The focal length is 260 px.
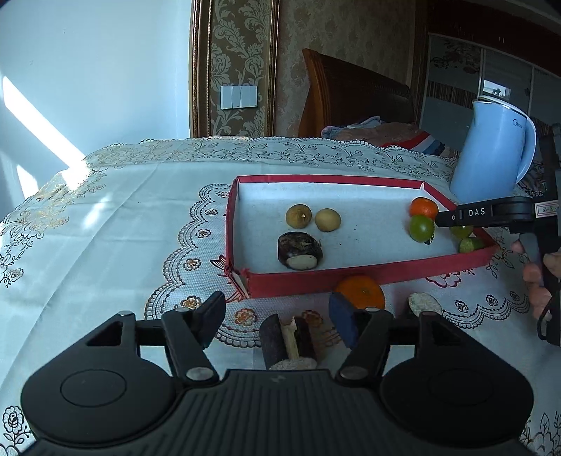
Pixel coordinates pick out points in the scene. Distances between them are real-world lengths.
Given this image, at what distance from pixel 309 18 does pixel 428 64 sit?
108.29 inches

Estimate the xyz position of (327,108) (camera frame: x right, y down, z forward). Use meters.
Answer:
(0.248, -0.621, 1.183)

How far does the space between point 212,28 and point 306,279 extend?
90.7 cm

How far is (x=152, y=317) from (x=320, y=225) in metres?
0.201

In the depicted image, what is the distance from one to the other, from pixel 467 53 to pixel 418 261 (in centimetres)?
385.5

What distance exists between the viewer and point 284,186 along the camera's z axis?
36.0 cm

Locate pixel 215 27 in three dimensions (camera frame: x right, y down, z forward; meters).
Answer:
(-0.214, -0.706, 0.679)

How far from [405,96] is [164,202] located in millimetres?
2574

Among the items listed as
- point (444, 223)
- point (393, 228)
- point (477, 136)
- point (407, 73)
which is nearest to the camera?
point (444, 223)

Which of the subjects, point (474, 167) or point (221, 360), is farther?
point (474, 167)

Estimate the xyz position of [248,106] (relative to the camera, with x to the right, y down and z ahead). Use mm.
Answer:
(-113, -501, 945)

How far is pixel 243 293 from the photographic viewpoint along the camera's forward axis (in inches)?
8.01

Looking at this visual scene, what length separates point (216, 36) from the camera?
702 millimetres

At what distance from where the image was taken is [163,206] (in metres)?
0.335

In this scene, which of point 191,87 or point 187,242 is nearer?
point 187,242

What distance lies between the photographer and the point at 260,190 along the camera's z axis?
355 mm

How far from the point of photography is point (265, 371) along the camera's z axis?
0.061 meters

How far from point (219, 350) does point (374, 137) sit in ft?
4.185

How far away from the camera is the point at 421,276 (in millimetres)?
239

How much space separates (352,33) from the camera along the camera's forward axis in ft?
4.201

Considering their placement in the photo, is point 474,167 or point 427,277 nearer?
point 427,277

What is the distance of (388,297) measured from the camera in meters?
0.222

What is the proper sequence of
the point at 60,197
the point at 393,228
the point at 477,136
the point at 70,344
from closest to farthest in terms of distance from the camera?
the point at 70,344
the point at 393,228
the point at 60,197
the point at 477,136
